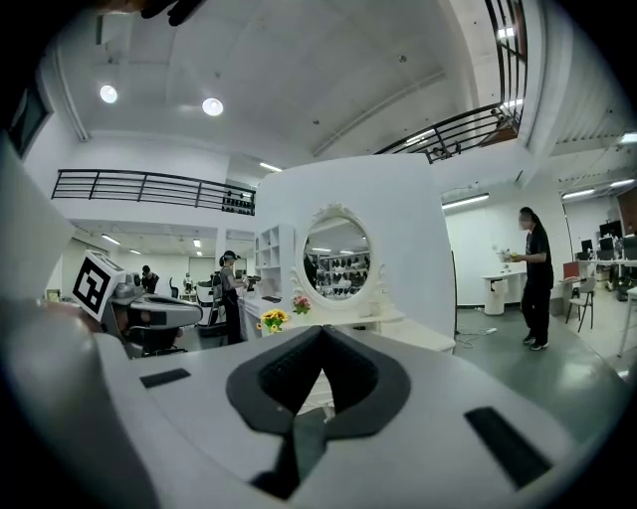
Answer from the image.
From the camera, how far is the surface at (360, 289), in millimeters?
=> The surface at (360, 289) sits about 961 millimeters away.
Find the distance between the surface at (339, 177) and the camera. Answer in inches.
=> Around 62.4 inches.
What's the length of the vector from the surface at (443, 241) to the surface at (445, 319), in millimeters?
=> Approximately 556 millimeters.
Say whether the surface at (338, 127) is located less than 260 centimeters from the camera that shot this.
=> no
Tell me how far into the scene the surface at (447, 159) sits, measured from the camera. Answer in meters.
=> Its depth is about 2.057 meters.
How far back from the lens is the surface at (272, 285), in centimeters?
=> The surface at (272, 285) sits about 226.5 centimeters away.
